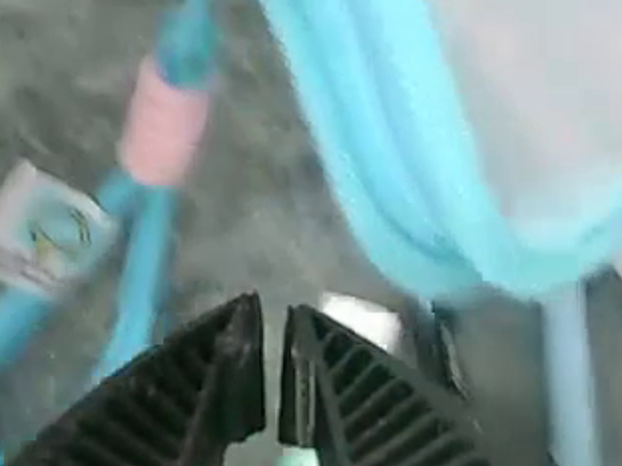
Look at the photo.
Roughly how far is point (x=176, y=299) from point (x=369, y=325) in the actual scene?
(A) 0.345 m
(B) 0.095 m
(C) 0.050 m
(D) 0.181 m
(C) 0.050 m
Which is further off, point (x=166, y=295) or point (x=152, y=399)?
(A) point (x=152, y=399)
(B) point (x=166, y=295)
(B) point (x=166, y=295)
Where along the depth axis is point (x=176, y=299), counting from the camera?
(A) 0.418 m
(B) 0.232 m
(B) 0.232 m
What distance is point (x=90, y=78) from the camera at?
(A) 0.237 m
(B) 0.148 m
(A) 0.237 m
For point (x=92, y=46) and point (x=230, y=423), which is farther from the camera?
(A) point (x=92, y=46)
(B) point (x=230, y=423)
(A) point (x=92, y=46)
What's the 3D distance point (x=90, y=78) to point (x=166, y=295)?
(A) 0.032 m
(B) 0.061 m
(B) 0.061 m
